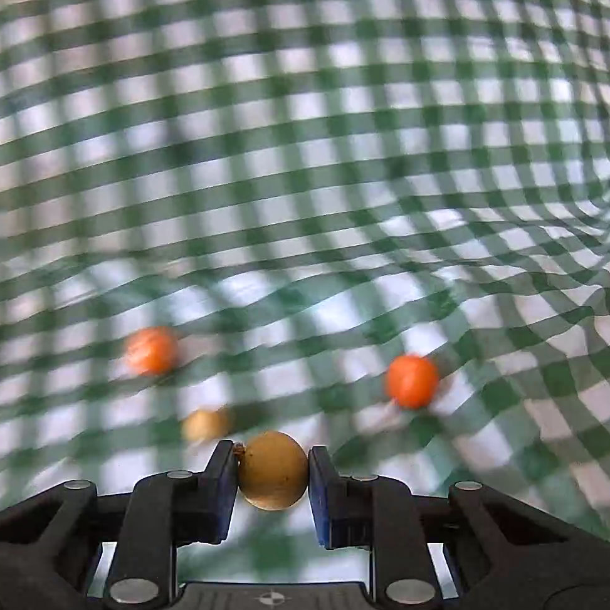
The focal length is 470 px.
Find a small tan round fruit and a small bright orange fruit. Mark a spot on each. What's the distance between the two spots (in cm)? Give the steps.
Small tan round fruit: pixel (274, 471), depth ≈ 12.4 cm
Small bright orange fruit: pixel (412, 381), depth ≈ 31.1 cm
Gap in the image plane ≈ 9.4 cm
Depth gap = 31.1 - 12.4 = 18.7 cm
Total distance = √(gap in the image plane² + depth gap²) = √(9.4² + 18.7²) = 20.9 cm
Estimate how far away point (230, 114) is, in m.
0.476
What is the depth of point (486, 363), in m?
0.315
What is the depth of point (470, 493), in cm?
8.9
